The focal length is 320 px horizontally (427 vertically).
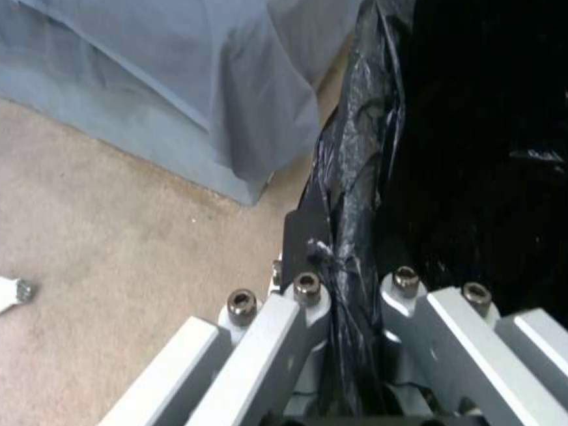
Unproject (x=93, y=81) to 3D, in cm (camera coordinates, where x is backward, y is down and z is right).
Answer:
(-48.3, -14.8, -28.5)

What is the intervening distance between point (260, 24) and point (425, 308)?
0.330 meters

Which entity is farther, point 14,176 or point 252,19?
point 14,176

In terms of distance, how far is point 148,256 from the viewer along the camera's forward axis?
0.562m

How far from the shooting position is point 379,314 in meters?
0.097

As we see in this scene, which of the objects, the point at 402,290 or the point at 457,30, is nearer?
the point at 402,290

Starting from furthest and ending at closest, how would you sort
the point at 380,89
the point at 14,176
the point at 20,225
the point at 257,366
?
the point at 14,176
the point at 20,225
the point at 380,89
the point at 257,366

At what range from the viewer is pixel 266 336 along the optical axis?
0.078 meters

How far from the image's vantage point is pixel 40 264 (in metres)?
0.596

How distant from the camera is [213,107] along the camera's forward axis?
37.6 cm

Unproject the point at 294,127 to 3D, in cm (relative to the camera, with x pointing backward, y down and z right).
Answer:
(-42.0, -8.4, 1.4)

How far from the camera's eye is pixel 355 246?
0.102m

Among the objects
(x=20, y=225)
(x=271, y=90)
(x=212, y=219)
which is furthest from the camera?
(x=20, y=225)

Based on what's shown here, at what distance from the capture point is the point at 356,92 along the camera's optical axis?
128mm

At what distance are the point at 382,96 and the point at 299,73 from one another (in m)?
0.307

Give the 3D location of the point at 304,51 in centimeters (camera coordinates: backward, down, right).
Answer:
(-43.0, -16.4, 2.8)

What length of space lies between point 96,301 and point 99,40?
0.310 m

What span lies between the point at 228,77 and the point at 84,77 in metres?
0.272

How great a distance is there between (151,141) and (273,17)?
1.112ft

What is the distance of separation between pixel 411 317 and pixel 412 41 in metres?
0.102

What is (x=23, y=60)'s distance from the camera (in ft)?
2.175

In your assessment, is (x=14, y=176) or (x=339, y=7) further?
(x=14, y=176)

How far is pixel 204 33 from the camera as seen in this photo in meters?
0.358
